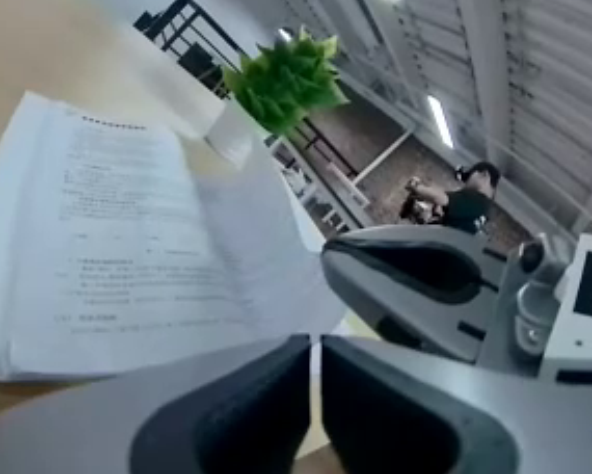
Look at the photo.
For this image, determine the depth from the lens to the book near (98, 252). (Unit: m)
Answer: 0.18
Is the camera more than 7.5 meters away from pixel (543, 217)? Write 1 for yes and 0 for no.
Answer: 0
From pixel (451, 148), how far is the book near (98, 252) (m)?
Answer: 4.81
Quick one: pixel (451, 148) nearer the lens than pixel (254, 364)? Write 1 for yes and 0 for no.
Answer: 0
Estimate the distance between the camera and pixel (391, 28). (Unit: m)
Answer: 3.65
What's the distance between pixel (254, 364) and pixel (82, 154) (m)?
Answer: 0.24
